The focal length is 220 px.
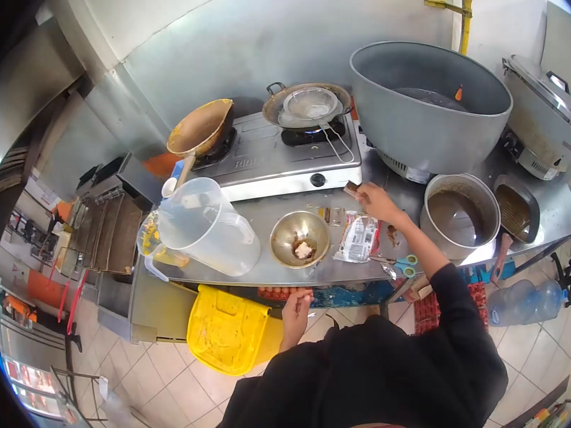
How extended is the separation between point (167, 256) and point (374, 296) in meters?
1.018

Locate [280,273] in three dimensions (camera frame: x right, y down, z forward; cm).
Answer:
(-1.6, 19.1, 69.4)

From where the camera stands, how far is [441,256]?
1.083ft

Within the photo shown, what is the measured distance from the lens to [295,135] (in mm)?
697

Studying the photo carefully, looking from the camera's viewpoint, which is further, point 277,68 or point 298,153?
point 277,68

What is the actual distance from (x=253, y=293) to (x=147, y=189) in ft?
2.666

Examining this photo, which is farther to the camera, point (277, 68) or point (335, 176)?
point (277, 68)

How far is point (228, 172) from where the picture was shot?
72.9cm

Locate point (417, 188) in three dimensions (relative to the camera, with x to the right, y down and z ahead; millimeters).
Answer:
(428, -83, 618)

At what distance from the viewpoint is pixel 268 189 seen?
710mm

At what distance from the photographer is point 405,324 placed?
3.369 feet

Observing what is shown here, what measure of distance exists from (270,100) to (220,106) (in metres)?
0.227

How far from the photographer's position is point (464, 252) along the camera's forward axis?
44.8cm

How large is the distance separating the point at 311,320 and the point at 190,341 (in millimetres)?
728

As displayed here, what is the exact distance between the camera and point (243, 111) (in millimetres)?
906

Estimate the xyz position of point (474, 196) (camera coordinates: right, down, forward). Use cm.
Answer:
(53.5, -5.1, 45.4)

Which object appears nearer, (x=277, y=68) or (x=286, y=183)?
(x=286, y=183)

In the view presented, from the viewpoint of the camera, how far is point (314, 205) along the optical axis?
707 mm

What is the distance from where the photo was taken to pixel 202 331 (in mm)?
913

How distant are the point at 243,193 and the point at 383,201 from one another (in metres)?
0.470

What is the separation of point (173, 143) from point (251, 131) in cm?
32.8
